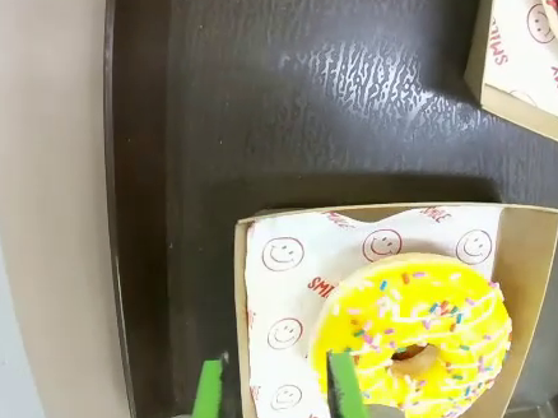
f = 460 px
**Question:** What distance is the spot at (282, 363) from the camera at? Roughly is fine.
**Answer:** 206 mm

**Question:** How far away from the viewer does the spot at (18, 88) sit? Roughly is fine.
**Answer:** 179 mm

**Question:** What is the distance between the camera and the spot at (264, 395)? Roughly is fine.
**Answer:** 209 mm

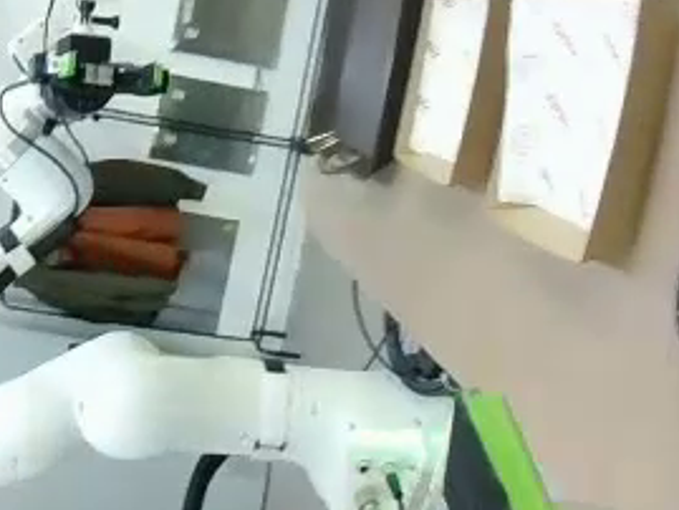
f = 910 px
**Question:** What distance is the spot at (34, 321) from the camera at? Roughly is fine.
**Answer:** 4044 mm

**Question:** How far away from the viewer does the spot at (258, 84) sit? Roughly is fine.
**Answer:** 4256 mm

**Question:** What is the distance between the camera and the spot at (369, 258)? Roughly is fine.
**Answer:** 881 mm

